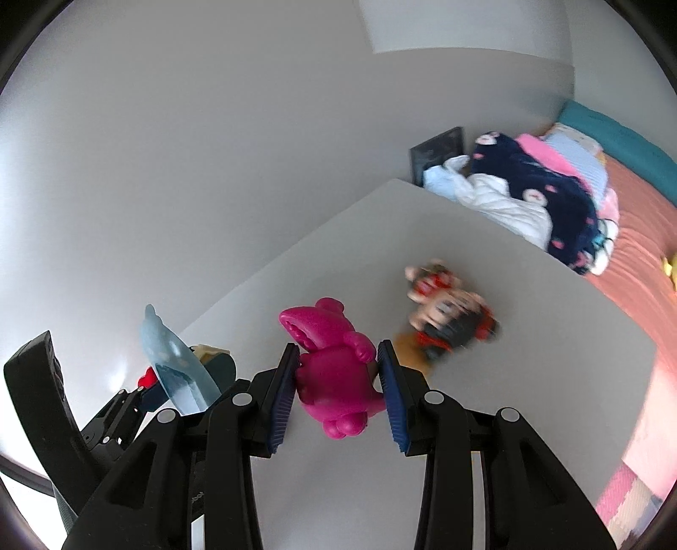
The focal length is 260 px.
* **the magenta rubber toy @ (334, 380) observed depth (cm):** 10
* **the table @ (423, 236) observed depth (cm):** 31
* **the surface at (375, 100) observed depth (cm):** 30
* **the surface at (325, 332) observed depth (cm):** 12
* **the surface at (499, 465) observed depth (cm):** 5
* **the surface at (325, 324) observed depth (cm):** 12
* **the surface at (186, 186) range from camera (cm):** 23
